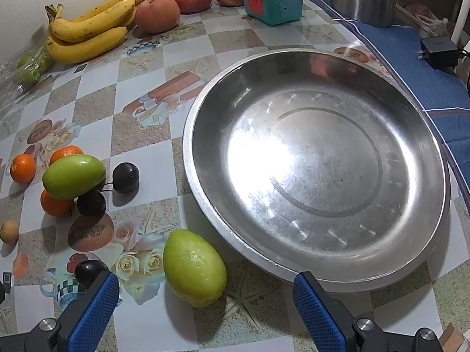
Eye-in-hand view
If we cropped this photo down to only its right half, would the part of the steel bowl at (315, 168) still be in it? Yes.
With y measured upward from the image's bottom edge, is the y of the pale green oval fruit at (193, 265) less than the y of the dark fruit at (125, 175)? Yes.
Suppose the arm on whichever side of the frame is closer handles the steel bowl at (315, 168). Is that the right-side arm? Yes.
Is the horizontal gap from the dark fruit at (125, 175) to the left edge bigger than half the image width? No.
